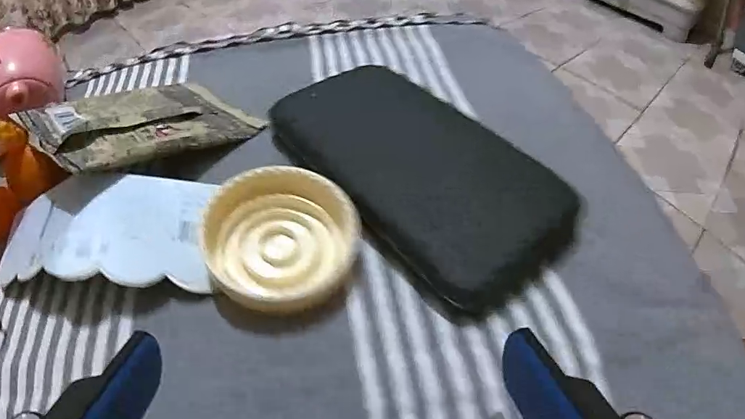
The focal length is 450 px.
Question: Looking at the cream ridged plastic bowl at (281, 230), how wide is it?
Answer: Close to 60 mm.

Question: Of the pink round toy at (15, 74) and the cream ridged plastic bowl at (281, 230), which is a longer way from the camera?
Answer: I'd go with the pink round toy.

